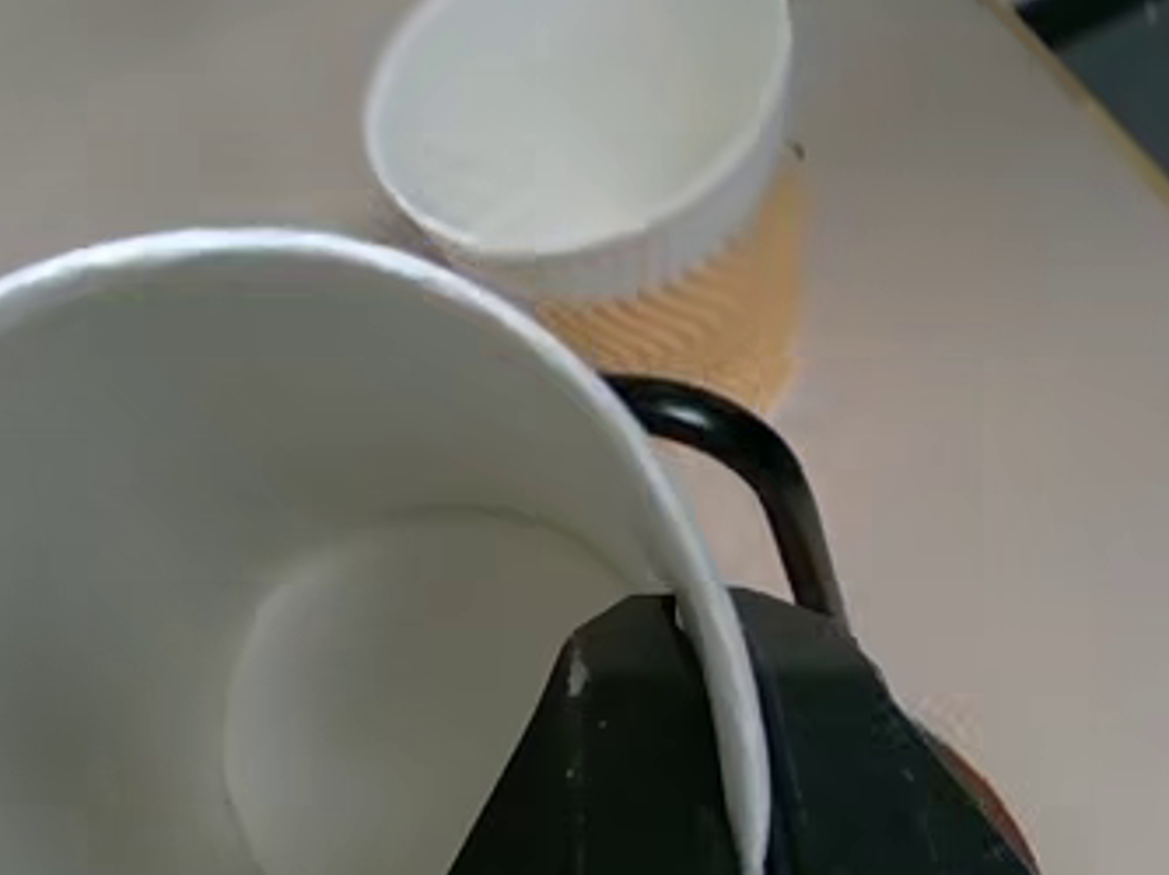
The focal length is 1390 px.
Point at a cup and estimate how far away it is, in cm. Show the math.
Pixel: (579, 106)
Edges: (372, 161), (796, 161)
Apparent span = 796 − 372 = 424 px
Physical span ≈ 7.0 cm
Depth = focal length × physical span / apparent span = 1390 × 7.0 / 424 = 22.9 cm
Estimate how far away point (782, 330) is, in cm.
26.7
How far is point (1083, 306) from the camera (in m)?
0.272
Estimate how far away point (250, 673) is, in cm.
13.6
